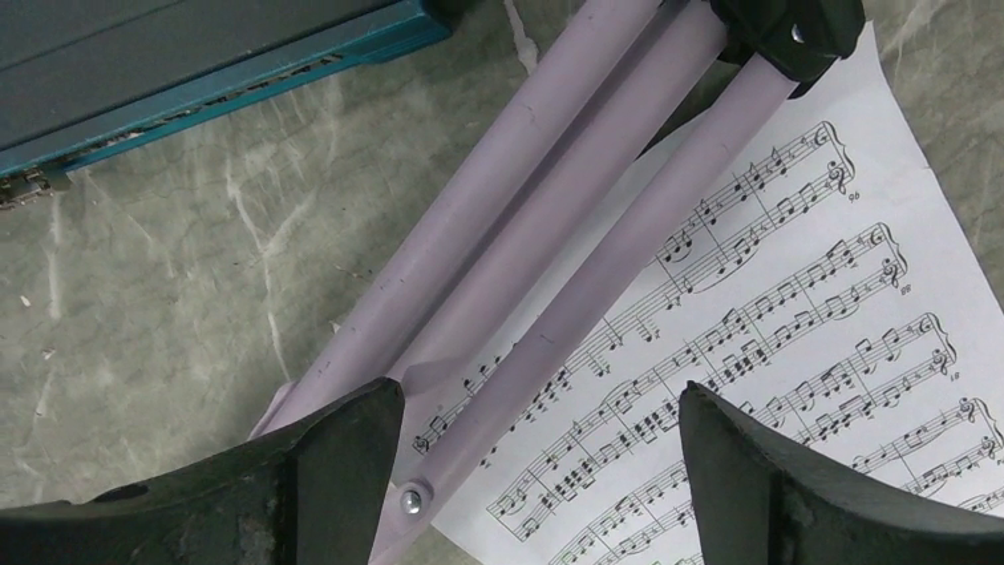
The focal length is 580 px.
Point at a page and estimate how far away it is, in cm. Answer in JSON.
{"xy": [810, 302], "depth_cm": 20.5}
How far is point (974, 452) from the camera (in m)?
0.225
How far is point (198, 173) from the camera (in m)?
0.190
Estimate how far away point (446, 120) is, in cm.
18.5
